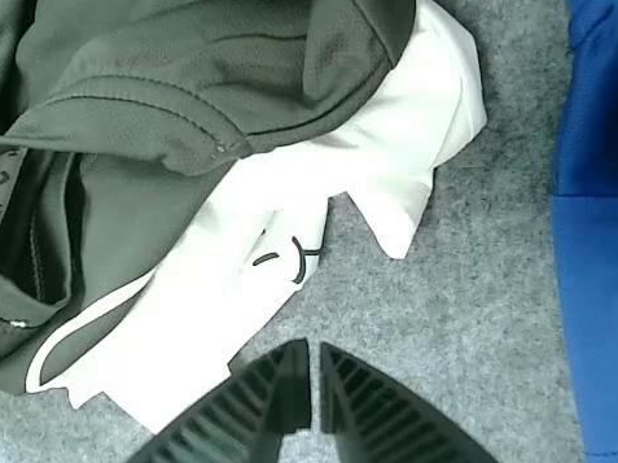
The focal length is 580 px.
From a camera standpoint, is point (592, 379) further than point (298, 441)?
No

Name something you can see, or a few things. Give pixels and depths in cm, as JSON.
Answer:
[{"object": "white shirt", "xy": [306, 215], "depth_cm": 20.8}, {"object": "olive shirt", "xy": [127, 88], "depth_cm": 17.6}]

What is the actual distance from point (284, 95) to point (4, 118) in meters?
0.12

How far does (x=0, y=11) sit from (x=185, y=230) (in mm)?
116

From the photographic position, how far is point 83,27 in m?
0.20

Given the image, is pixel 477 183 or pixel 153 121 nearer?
pixel 153 121

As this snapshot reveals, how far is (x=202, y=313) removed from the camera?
0.21 meters

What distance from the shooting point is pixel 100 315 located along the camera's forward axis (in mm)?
207

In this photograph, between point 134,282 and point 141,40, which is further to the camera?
point 134,282

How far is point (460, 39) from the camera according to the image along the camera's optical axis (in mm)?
186

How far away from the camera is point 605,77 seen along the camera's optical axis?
0.17 m

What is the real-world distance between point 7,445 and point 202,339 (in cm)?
12.7

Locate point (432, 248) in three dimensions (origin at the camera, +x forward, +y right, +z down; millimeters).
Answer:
(210, 45, 6)

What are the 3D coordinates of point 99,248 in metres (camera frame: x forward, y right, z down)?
(0.203, -0.071, 0.006)

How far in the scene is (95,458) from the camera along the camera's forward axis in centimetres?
26.0

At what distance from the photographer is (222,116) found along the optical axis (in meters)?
0.17

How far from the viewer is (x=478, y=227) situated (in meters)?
0.20

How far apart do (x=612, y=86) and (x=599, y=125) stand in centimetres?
1.2
